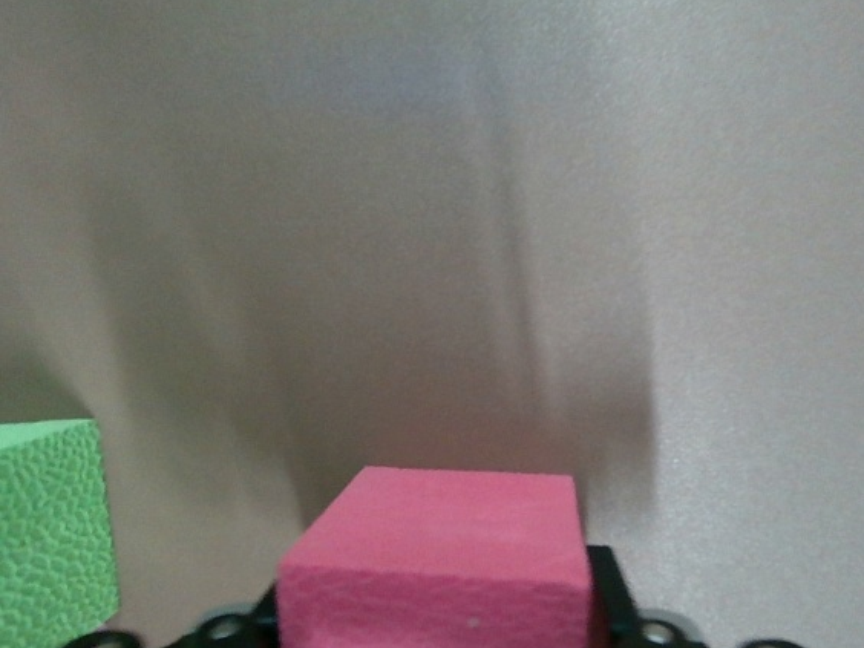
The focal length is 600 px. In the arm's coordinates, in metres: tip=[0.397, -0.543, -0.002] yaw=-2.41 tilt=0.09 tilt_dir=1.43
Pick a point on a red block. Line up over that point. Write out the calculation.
Red block: pixel (435, 604)
Going straight down, the gripper lands at: (457, 589)
Gap right in the image ≈ 0.003 m
Gap up in the image ≈ 0.024 m (measured parallel to the ground, though from here the point appears below the landing spot)
Image right, in the arm's axes = (cos(yaw), sin(yaw)) = (cos(-2.41), sin(-2.41)) = (-0.744, -0.668)
Image up, in the arm's axes = (-sin(yaw), cos(yaw)) = (0.668, -0.744)
Move = gap right · image right + gap up · image up = 0.003 · (-0.744, -0.668) + 0.024 · (0.668, -0.744) = (0.014, -0.020) m
New position = tip + move = (0.397, -0.543) + (0.014, -0.020) = (0.411, -0.563) m
Length of the move = √(0.014² + (-0.020)²) = 0.024 m
Lined up before moving (within 0.02 m)? 0.024 ≥ 0.02, so no
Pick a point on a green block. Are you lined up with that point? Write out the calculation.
Green block: pixel (46, 543)
Going straight down, the gripper lands at: (457, 589)
Gap right in the image ≈ -0.107 m
Gap up in the image ≈ 0.019 m
Image right, in the arm's axes = (cos(yaw), sin(yaw)) = (cos(-2.41), sin(-2.41)) = (-0.744, -0.668)
Image up, in the arm's axes = (-sin(yaw), cos(yaw)) = (0.668, -0.744)
Move = gap right · image right + gap up · image up = -0.107 · (-0.744, -0.668) + 0.019 · (0.668, -0.744) = (0.092, 0.057) m
New position = tip + move = (0.397, -0.543) + (0.092, 0.057) = (0.489, -0.486) m
Length of the move = √(0.092² + 0.057²) = 0.108 m
Lined up (within 0.02 m)? 0.108 ≥ 0.02, so no
